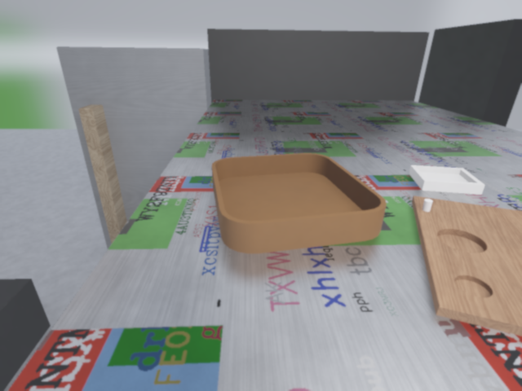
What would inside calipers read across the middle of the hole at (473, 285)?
25 mm.
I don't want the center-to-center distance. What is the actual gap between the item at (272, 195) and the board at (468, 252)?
37 mm.
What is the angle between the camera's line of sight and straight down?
65°.
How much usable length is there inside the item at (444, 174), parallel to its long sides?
63 mm.
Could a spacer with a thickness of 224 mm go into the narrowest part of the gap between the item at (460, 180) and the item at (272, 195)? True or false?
False.
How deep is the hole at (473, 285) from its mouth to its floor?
5 mm.
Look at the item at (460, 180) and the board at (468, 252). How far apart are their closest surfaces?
43 mm.
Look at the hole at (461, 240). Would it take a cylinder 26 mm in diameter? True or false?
True.
